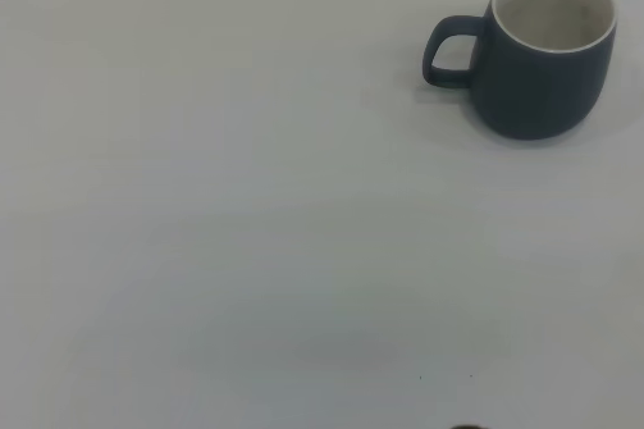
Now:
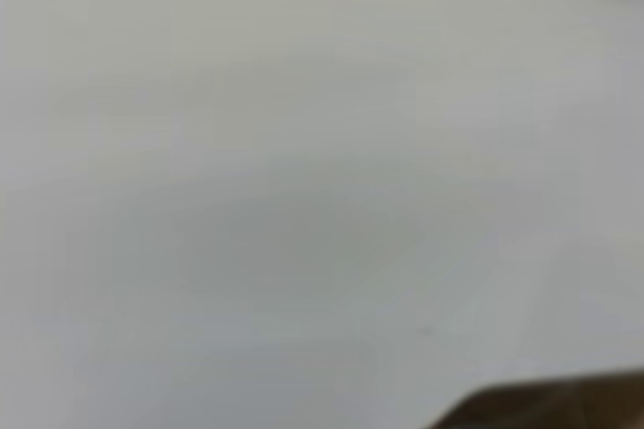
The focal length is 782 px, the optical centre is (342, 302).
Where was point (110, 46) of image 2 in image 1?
[207, 153]
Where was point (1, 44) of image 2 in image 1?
[111, 146]
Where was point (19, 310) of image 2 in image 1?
[100, 382]
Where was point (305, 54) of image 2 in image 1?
[380, 168]
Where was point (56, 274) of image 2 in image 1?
[137, 351]
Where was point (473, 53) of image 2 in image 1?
[536, 174]
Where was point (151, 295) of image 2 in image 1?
[222, 375]
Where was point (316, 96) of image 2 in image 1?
[389, 205]
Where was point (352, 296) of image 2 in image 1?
[412, 390]
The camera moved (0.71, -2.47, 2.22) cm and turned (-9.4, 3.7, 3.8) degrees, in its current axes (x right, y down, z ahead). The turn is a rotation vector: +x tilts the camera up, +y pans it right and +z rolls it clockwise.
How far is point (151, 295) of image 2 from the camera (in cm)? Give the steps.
In image 1: (222, 375)
Lens distortion: small
Without the rotation = (222, 375) rotated by (9.4, -3.7, -3.8) degrees = (171, 256)
Disparity in y = 256 − 295 = -39 px
Pixels from centre = 256 − 302 = -46 px
Depth = (focal length × move down − pixels from centre × move ahead) ÷ disparity = (782 × (-2.47) − (-46) × 2.22) ÷ (-39) = (-1931.54 − (-102.12)) ÷ (-39) = -1829.42 ÷ (-39) = 46.9 cm
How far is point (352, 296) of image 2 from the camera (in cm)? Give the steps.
In image 1: (412, 390)
Lens distortion: small
Without the rotation = (412, 390) rotated by (9.4, -3.7, -3.8) degrees = (362, 258)
Disparity in y = 258 − 296 = -38 px
Pixels from centre = 258 − 302 = -44 px
Depth = (focal length × move down − pixels from centre × move ahead) ÷ disparity = (782 × (-2.47) − (-44) × 2.22) ÷ (-38) = (-1931.54 − (-97.68)) ÷ (-38) = -1833.86 ÷ (-38) = 48.3 cm
